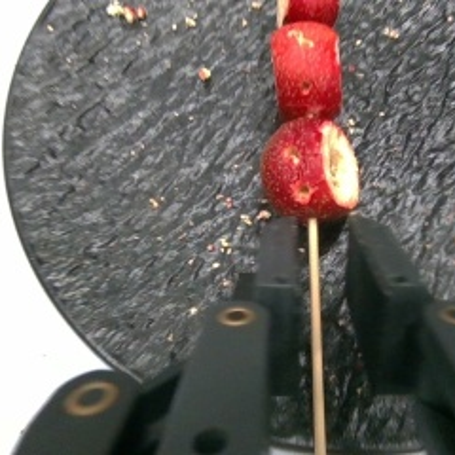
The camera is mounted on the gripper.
the red fruit at (309, 171)_width - 2.3 cm.
the thin wooden skewer depth value - 10.2 cm.
measured depth of the red fruit at (309, 171) - 9.5 cm.
